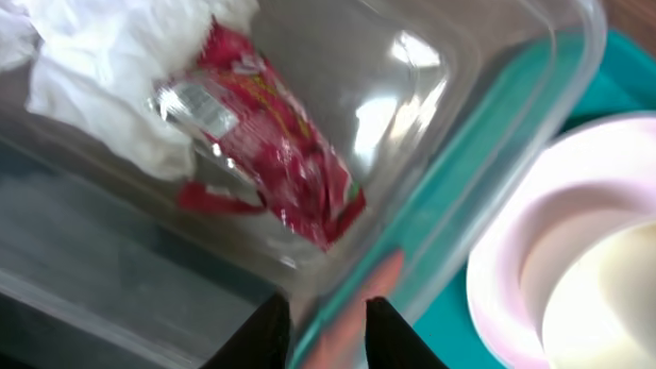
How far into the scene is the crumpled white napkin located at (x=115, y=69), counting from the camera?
7 in
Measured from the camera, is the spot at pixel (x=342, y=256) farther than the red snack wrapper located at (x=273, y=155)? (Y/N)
Y
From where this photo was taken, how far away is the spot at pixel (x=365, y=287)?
9 in
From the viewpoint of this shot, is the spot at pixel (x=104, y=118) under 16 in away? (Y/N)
Y
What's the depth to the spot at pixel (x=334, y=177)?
8 in
